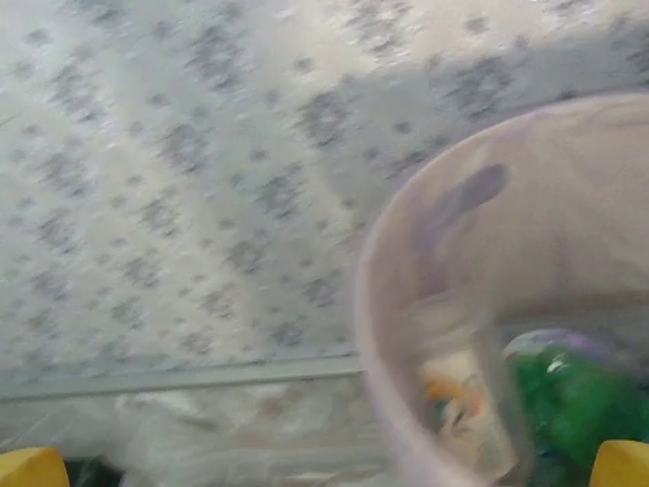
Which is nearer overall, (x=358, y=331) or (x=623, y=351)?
(x=358, y=331)

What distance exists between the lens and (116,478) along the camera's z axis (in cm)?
56.3

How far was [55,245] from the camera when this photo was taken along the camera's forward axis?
52.7 cm

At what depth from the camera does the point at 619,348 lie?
0.365m

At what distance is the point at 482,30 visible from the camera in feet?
1.140

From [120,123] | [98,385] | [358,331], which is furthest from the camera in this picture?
[98,385]

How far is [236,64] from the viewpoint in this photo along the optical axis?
378 millimetres

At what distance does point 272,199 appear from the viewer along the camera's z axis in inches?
18.23

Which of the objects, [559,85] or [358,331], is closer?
[358,331]

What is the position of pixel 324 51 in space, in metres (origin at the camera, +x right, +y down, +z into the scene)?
(0.000, -0.130, 0.366)

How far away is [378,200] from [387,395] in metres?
0.252

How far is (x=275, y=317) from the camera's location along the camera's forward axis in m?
0.582

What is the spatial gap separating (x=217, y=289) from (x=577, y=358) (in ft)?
1.163

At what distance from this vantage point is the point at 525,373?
0.333 m

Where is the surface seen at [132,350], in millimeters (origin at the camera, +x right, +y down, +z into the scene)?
(-239, 133, 655)

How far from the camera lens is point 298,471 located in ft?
1.710

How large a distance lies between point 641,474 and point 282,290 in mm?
477

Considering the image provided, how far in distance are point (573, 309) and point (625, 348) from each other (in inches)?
2.68

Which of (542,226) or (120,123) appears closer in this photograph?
(542,226)

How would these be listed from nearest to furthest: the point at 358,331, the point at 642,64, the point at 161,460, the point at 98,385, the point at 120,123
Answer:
1. the point at 358,331
2. the point at 642,64
3. the point at 120,123
4. the point at 161,460
5. the point at 98,385

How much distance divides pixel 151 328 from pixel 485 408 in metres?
0.455

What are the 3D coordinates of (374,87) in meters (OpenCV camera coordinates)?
(0.036, -0.110, 0.382)

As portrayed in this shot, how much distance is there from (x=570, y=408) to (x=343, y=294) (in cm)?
26.7
